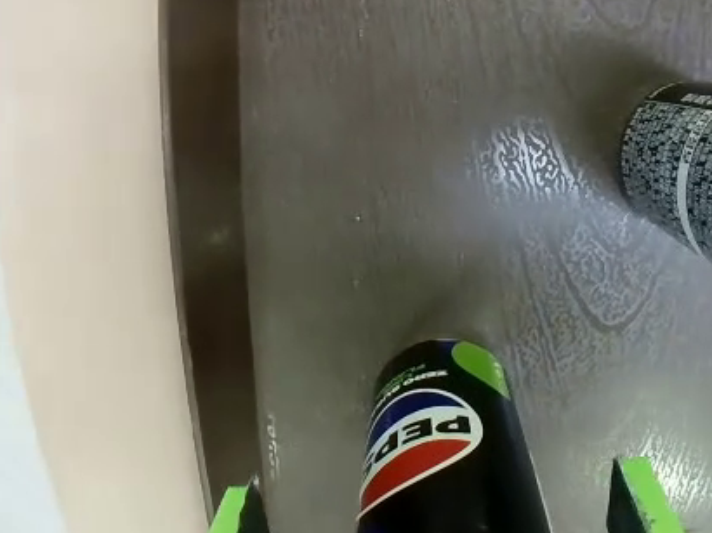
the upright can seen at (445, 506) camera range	13.3 cm
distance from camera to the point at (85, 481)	27.0 cm
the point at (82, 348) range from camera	24.6 cm
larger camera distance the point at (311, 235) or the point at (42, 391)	the point at (42, 391)
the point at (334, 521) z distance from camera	26.2 cm
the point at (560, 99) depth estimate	19.9 cm
